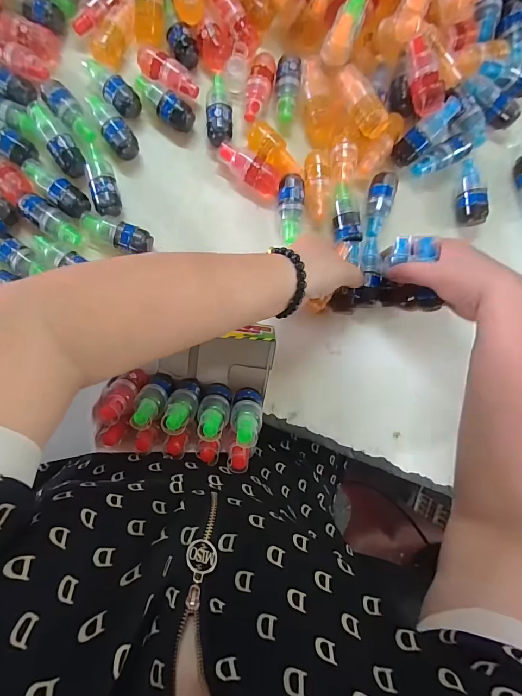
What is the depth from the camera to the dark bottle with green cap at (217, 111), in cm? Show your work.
Opposite edges: (219, 74), (219, 147)
Real span across the view ~ 8.6 cm
Span in pixels = 147 - 74 = 73 px
Focal length ~ 350 px
Depth = focal length * real span / span in pixels = 350 * 8.6 / 73 = 41.2 cm
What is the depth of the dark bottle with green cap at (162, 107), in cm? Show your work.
Opposite edges: (134, 81), (193, 126)
Real span across the view ~ 8.6 cm
Span in pixels = sqrt((193 - 134)**2 + (126 - 81)**2) = 74 px
Depth = focal length * real span / span in pixels = 350 * 8.6 / 74 = 40.7 cm
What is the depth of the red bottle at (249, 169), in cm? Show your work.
Opposite edges: (219, 148), (277, 192)
Real span across the view ~ 8.6 cm
Span in pixels = sqrt((277 - 219)**2 + (192 - 148)**2) = 73 px
Depth = focal length * real span / span in pixels = 350 * 8.6 / 73 = 41.2 cm
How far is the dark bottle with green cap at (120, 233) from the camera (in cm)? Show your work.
Opposite edges: (79, 223), (153, 247)
Real span across the view ~ 8.7 cm
Span in pixels = sqrt((153 - 79)**2 + (247 - 223)**2) = 78 px
Depth = focal length * real span / span in pixels = 350 * 8.7 / 78 = 39.0 cm
